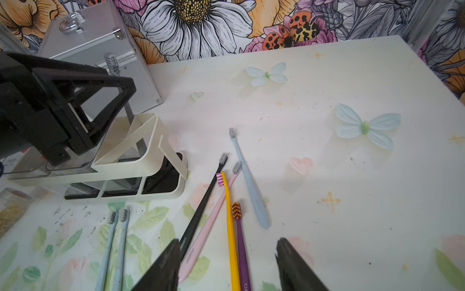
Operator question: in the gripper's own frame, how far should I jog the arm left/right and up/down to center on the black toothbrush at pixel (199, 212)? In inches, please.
left by 2 and down by 4
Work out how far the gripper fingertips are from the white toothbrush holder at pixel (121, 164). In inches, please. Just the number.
7
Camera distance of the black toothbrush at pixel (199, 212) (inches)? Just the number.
10
